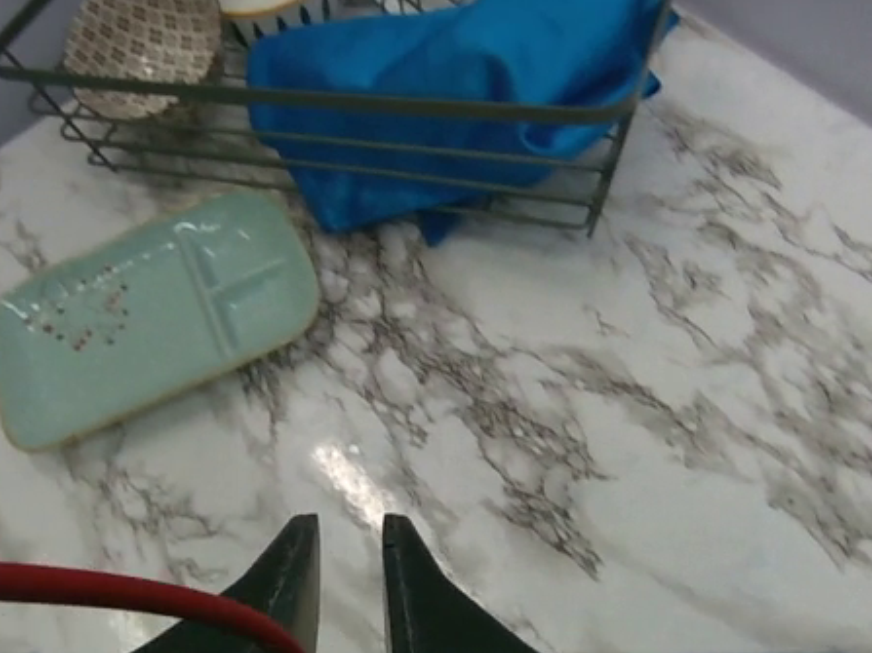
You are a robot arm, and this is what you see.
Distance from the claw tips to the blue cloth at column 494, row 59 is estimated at 32.9 centimeters.
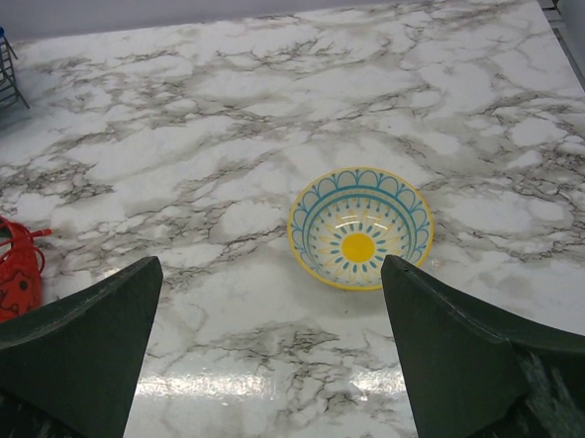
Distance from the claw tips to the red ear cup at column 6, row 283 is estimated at 31.0 centimeters.
